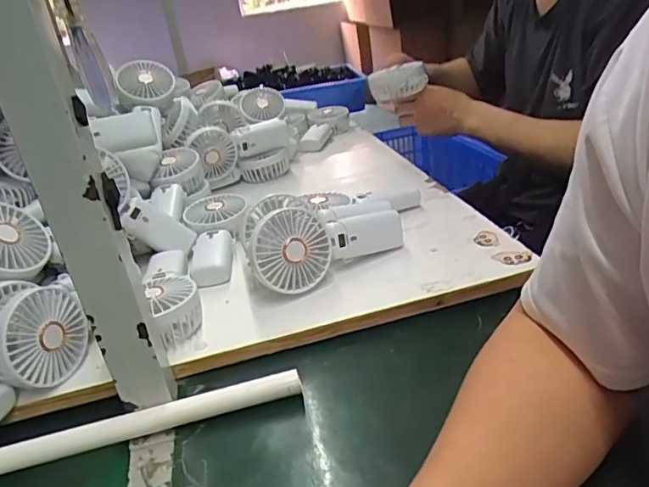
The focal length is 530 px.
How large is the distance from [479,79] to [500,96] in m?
0.104

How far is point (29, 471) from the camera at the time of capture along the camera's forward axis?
1.383 ft

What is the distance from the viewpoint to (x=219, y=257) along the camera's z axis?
65.8 centimetres

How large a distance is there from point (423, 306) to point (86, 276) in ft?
1.014

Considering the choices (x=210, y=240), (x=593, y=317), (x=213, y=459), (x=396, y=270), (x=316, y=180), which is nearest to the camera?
(x=593, y=317)

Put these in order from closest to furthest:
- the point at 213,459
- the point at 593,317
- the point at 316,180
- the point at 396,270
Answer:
the point at 593,317 < the point at 213,459 < the point at 396,270 < the point at 316,180

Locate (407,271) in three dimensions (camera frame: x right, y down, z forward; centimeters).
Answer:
(9.0, 3.0, 57.8)

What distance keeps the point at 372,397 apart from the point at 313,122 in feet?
2.560

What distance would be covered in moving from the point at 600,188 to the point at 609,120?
0.035 m

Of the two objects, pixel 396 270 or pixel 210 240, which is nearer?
pixel 396 270

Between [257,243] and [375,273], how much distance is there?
13.8 cm

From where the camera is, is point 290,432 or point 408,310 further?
point 408,310

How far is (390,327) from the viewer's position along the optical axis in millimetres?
524

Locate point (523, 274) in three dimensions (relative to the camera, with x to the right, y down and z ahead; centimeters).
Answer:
(20.1, 3.1, 53.5)

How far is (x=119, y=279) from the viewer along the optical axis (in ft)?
1.279

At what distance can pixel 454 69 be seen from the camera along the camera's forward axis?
118.0 centimetres

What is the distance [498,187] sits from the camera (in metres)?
1.037

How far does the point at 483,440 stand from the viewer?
308mm

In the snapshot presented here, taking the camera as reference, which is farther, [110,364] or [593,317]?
[110,364]

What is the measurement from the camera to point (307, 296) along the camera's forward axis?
1.840 feet

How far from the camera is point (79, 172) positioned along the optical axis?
348 millimetres

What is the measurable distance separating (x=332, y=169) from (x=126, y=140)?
440 mm

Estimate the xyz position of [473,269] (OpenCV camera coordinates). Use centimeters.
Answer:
(15.7, 2.7, 56.0)
